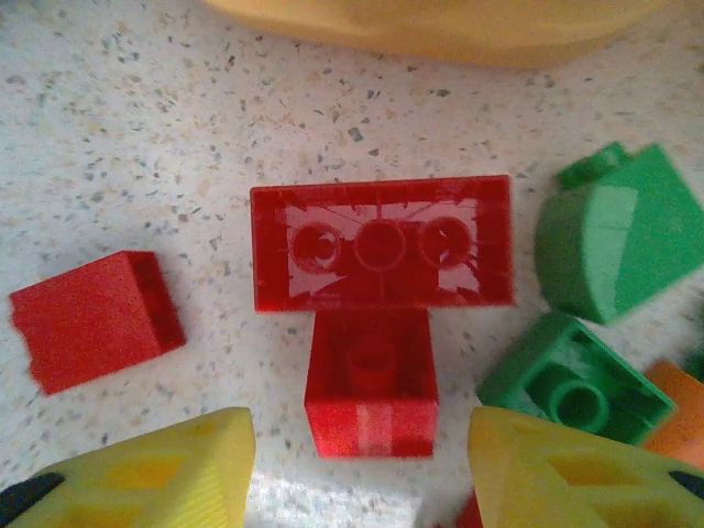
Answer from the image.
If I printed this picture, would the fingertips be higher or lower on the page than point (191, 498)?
higher
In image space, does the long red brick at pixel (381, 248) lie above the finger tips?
yes
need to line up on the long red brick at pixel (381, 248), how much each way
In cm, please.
right 0.5 centimetres / up 3.0 centimetres
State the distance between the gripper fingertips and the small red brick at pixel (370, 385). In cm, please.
1.4 centimetres
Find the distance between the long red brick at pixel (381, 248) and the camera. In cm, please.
10.6 centimetres
